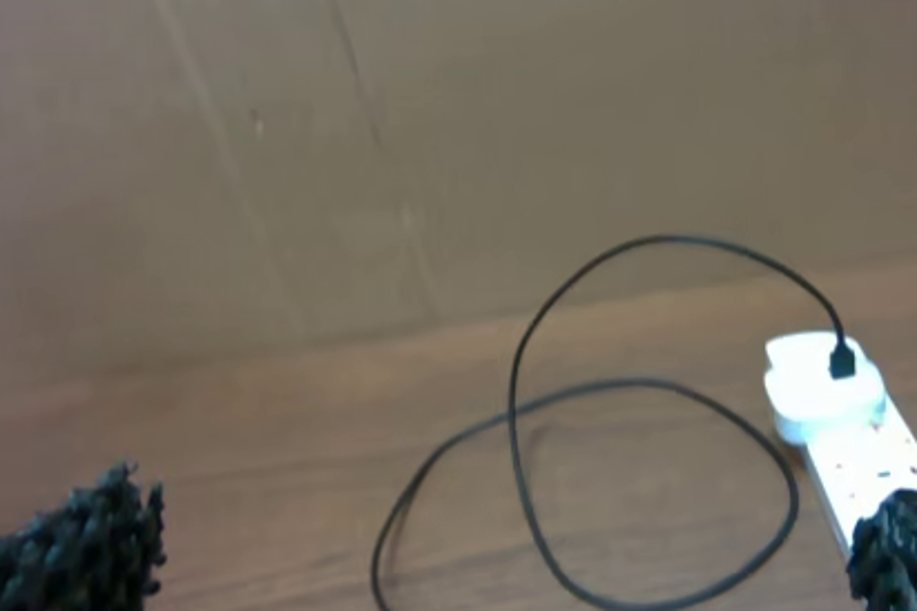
end effector tip to the white plug distance:
39 centimeters.
